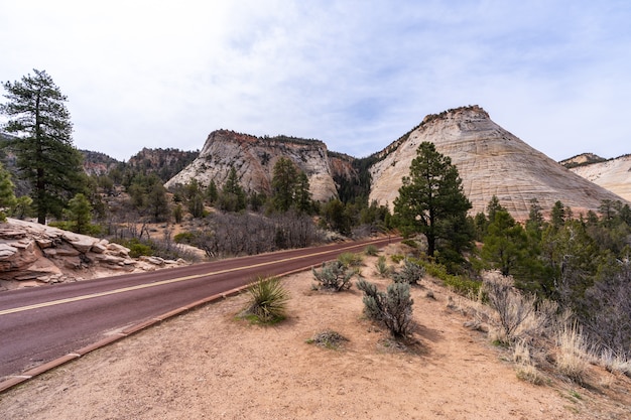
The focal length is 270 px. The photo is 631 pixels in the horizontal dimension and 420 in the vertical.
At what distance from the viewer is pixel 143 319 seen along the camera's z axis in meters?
5.50

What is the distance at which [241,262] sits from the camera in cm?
1406

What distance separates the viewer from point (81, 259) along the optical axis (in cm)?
1072

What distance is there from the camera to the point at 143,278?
941cm

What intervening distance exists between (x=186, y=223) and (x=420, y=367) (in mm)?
42533

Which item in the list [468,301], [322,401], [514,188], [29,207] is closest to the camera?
[322,401]

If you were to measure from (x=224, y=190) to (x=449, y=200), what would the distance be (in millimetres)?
52922

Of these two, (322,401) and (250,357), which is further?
(250,357)

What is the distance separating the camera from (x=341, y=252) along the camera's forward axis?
19.4 m

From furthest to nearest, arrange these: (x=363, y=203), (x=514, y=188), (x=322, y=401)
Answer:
1. (x=363, y=203)
2. (x=514, y=188)
3. (x=322, y=401)

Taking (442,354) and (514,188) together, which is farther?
(514,188)

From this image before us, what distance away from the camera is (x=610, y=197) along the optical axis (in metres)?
60.6

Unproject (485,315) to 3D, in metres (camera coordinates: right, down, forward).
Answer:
(4.44, 2.77, 7.04)

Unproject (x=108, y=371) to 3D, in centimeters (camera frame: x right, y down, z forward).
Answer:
(-288, 224, 373)

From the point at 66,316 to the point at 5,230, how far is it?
288 inches

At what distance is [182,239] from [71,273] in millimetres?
15290

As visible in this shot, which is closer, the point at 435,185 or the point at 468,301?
the point at 468,301

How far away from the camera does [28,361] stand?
3895mm

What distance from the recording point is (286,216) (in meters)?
27.7

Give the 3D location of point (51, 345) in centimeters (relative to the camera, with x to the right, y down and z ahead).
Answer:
(-422, 218, 431)

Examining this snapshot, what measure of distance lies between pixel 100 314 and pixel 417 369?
6332 millimetres

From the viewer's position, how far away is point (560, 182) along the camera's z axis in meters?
58.8

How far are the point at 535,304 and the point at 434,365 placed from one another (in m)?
8.99
